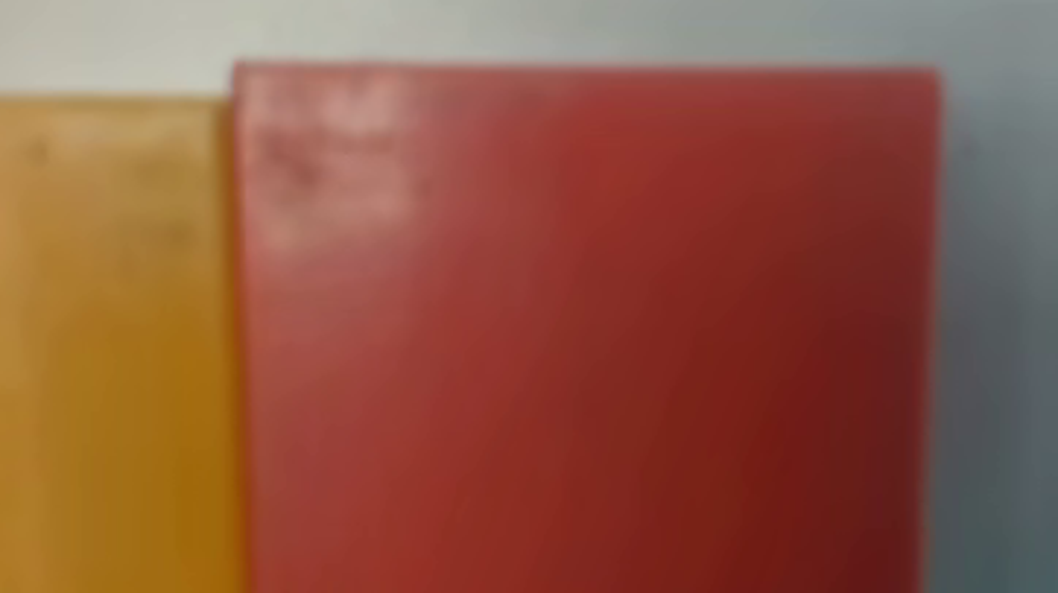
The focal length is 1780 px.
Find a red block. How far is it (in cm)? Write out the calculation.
Location: (591, 328)
Edges: (247, 408), (928, 414)
Apparent span = sqrt((928 - 247)^2 + (414 - 408)^2) = 681 px
Actual span ≈ 3.9 cm
Depth = focal length * actual span / apparent span = 1780 * 3.9 / 681 = 10.2 cm
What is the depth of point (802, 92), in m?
0.10
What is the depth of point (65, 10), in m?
0.13
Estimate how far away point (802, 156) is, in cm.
9.9
